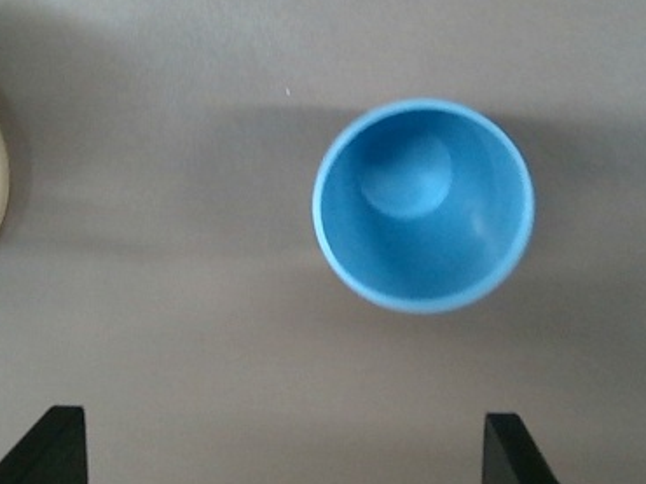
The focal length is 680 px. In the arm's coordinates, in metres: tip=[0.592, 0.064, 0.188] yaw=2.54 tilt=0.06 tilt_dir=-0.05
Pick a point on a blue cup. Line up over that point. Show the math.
Blue cup: at (421, 205)
Spot straight below the gripper: (327, 268)
Error right in the image ≈ 0.049 m
Error up in the image ≈ 0.033 m
Image right, in the arm's axes = (cos(yaw), sin(yaw)) = (cos(2.54), sin(2.54)) = (-0.824, 0.566)
Image up, in the arm's axes = (-sin(yaw), cos(yaw)) = (-0.566, -0.824)
Move = error right × image right + error up × image up = 0.049 × (-0.824, 0.566) + 0.033 × (-0.566, -0.824) = (-0.059, 0.001) m
Goal = tip + move = (0.592, 0.064) + (-0.059, 0.001) = (0.533, 0.065) m
Distance to move = √((-0.059)² + 0.001²) = 0.059 m
Lined up before the move (within 0.02 m)? 0.059 ≥ 0.02, so no
